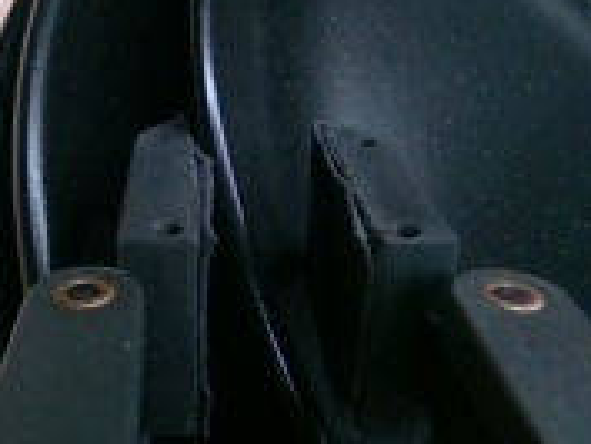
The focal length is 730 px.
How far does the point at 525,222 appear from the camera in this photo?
189 millimetres

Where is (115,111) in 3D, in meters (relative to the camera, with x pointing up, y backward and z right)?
(0.016, -0.103, -0.026)

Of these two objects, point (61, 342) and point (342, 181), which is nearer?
point (61, 342)

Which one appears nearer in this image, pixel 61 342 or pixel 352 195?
pixel 61 342

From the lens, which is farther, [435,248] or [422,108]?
[422,108]

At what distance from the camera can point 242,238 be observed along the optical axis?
9.3 centimetres

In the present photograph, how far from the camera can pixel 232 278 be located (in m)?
0.093

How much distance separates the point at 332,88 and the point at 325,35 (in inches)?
0.52

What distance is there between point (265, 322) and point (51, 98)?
0.041 m

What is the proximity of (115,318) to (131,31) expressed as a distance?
63 millimetres

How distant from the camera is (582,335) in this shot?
6.9cm

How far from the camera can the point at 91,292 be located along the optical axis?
0.235 feet

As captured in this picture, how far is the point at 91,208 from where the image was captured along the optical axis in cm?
9.4

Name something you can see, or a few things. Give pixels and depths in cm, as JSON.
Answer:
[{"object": "top plate", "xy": [492, 85], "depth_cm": 19.8}]

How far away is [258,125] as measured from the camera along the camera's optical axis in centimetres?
12.2

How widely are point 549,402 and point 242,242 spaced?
1.72 inches

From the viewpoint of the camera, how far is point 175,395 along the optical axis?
0.250 feet

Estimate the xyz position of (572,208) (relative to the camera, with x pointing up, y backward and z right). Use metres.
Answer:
(0.004, -0.200, 0.071)
